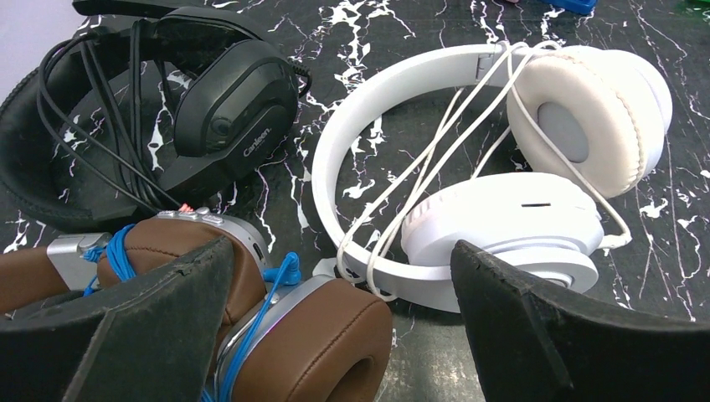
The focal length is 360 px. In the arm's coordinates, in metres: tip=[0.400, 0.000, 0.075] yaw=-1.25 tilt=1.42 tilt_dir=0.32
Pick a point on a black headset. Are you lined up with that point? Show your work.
Black headset: at (235, 110)
Where the gripper would land, going straight down: (343, 281)
Gap right in the image ≈ -0.054 m
Gap up in the image ≈ 0.074 m
Image right, in the arm's axes = (cos(yaw), sin(yaw)) = (cos(-1.25), sin(-1.25)) = (0.315, -0.949)
Image up, in the arm's axes = (-sin(yaw), cos(yaw)) = (0.949, 0.315)
Move = gap right · image right + gap up · image up = -0.054 · (0.315, -0.949) + 0.074 · (0.949, 0.315) = (0.053, 0.075) m
New position = tip + move = (0.400, 0.000) + (0.053, 0.075) = (0.453, 0.075) m
Distance to move = √(0.053² + 0.075²) = 0.092 m
Lined up (within 0.02 m)? 0.092 ≥ 0.02, so no
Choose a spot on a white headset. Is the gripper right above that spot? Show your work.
White headset: at (590, 105)
Where the gripper would land, going straight down: (343, 281)
Gap right in the image ≈ 0.121 m
Gap up in the image ≈ 0.069 m
Image right, in the arm's axes = (cos(yaw), sin(yaw)) = (cos(-1.25), sin(-1.25)) = (0.315, -0.949)
Image up, in the arm's axes = (-sin(yaw), cos(yaw)) = (0.949, 0.315)
Move = gap right · image right + gap up · image up = 0.121 · (0.315, -0.949) + 0.069 · (0.949, 0.315) = (0.104, -0.093) m
New position = tip + move = (0.400, 0.000) + (0.104, -0.093) = (0.504, -0.093) m
Distance to move = √(0.104² + (-0.093)²) = 0.140 m
Lined up (within 0.02 m)? 0.140 ≥ 0.02, so no
